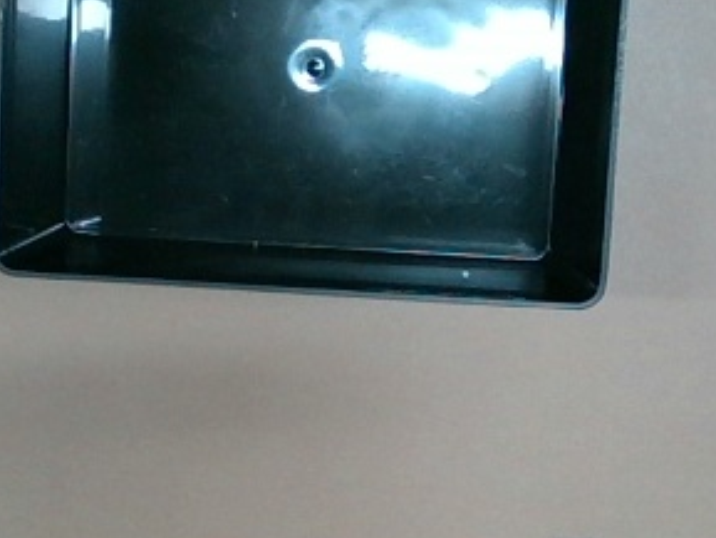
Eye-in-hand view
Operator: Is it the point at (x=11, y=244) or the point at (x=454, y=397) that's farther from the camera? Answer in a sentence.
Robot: In this photo, of the point at (x=11, y=244) and the point at (x=454, y=397), the more distant one is the point at (x=454, y=397).
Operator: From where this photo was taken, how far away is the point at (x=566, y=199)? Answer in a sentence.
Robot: The camera is separated from the point at (x=566, y=199) by 56.8 cm.
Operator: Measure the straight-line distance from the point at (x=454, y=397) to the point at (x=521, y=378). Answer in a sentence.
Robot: The actual distance between the point at (x=454, y=397) and the point at (x=521, y=378) is close to 4.3 cm.
